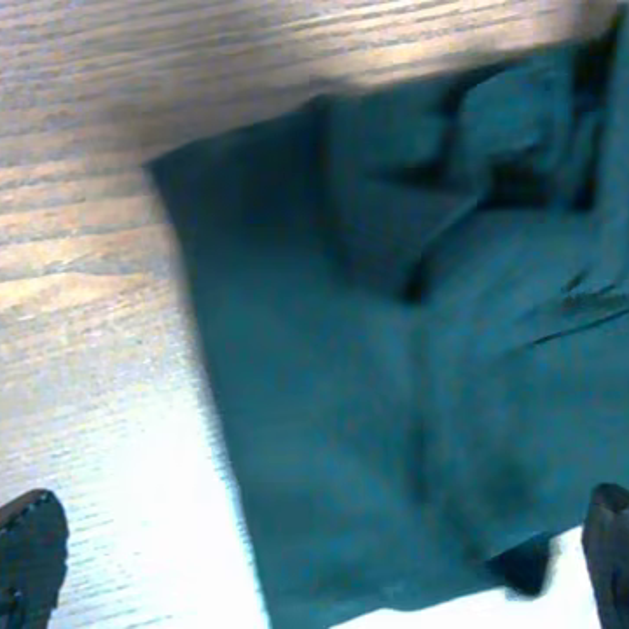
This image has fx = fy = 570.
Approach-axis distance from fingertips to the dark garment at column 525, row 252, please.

about 162 millimeters

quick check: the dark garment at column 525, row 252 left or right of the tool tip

right

